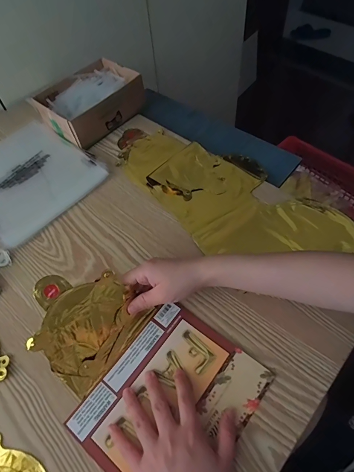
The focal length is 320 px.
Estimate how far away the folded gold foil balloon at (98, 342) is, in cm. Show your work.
Edge pixels: (134, 289), (56, 374)
True size ≈ 13.9 cm
Apparent size = √((134 − 56)² + (374 − 289)²) = 115 px
Distance from the camera = focal length × true size / apparent size = 320 × 13.9 / 115 = 38.7 cm
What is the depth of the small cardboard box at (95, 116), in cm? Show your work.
Edge pixels: (54, 130), (136, 71)
True size ≈ 20.2 cm
Apparent size = √((136 − 54)² + (130 − 71)²) = 101 px
Distance from the camera = focal length × true size / apparent size = 320 × 20.2 / 101 = 64.0 cm
